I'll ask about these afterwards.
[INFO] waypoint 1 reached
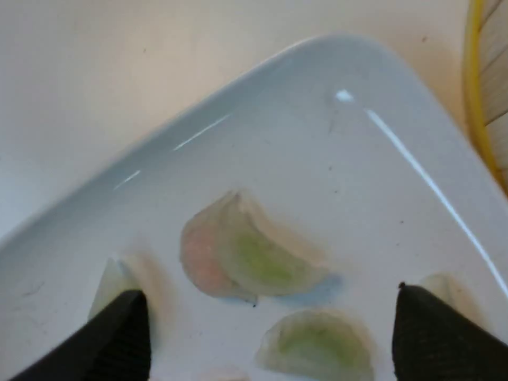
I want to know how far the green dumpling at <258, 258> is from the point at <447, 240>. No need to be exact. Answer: 8 cm
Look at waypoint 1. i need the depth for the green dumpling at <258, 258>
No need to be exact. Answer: 21 cm
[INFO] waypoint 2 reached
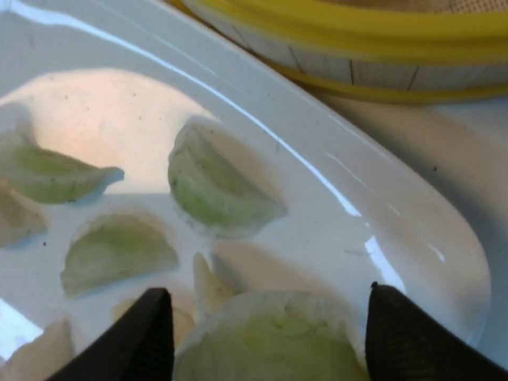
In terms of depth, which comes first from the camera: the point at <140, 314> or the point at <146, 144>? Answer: the point at <140, 314>
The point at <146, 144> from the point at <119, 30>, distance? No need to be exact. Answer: 4 cm
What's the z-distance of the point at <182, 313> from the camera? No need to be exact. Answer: 19 cm
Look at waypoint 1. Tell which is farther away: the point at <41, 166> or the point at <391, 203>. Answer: the point at <41, 166>
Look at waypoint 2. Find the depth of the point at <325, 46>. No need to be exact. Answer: 13 cm
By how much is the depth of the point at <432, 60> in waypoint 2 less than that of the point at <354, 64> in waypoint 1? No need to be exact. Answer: 8 cm
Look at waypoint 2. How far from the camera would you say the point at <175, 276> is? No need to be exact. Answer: 19 cm
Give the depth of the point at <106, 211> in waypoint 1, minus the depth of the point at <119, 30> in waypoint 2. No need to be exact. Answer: 3 cm
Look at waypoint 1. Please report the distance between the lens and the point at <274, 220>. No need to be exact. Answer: 21 cm
